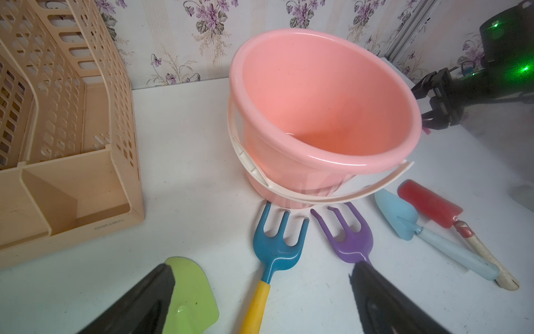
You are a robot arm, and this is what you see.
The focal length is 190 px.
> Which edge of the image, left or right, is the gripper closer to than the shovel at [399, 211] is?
Left
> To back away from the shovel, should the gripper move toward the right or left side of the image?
Left
